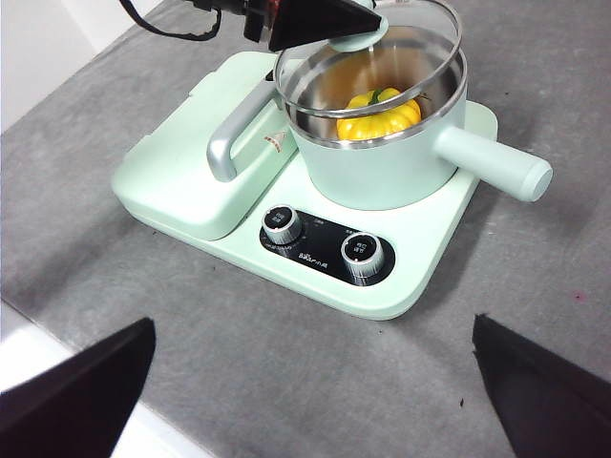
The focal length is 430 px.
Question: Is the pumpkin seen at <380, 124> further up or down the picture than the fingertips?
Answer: The pumpkin seen at <380, 124> is further up in the picture.

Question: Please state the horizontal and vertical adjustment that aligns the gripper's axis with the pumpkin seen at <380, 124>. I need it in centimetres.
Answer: It's 5.4 cm to the right and 2.4 cm up.

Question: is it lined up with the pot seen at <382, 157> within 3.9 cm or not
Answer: nope

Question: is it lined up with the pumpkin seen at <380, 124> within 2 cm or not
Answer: nope

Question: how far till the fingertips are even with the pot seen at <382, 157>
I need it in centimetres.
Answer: 23.0 cm in the pointing direction.

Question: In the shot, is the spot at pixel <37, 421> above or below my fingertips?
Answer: The spot at pixel <37, 421> appears below the fingertips in the shot.

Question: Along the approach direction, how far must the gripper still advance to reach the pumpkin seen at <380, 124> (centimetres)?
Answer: About 25.0 cm along the axis.

